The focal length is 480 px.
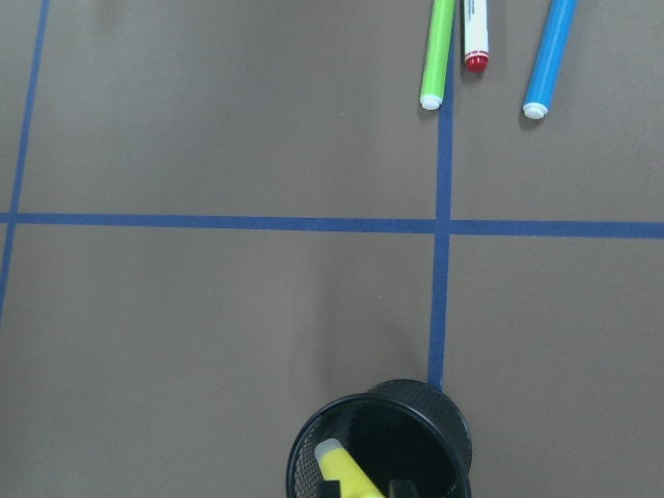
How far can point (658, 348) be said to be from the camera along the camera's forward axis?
301mm

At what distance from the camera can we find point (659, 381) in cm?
29.9

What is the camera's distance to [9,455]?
0.441 meters

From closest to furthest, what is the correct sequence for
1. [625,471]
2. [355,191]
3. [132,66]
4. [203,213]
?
[625,471] → [355,191] → [203,213] → [132,66]

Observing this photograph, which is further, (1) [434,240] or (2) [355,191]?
(2) [355,191]

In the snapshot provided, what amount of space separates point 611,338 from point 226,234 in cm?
29.4

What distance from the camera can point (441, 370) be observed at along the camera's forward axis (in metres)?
0.338

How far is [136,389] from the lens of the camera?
41.1cm

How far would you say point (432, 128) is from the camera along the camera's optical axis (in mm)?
364

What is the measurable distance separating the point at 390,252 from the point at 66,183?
0.325 m

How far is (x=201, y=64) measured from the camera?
436 mm

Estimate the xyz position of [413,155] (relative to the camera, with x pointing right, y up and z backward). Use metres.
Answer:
(0.062, 0.073, -0.366)

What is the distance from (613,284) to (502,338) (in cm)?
7.9

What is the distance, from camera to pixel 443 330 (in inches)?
13.47

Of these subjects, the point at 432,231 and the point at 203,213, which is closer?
the point at 432,231

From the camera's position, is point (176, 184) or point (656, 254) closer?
point (656, 254)

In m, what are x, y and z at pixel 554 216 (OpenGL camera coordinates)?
(0.152, 0.024, -0.330)

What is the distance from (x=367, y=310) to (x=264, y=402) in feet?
0.358

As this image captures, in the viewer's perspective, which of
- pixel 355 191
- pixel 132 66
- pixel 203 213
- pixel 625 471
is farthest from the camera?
pixel 132 66

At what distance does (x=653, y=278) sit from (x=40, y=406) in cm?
50.5

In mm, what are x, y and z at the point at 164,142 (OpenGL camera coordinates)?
(-152, 98, -437)

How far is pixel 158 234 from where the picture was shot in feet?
1.396

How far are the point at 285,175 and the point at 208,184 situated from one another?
73mm
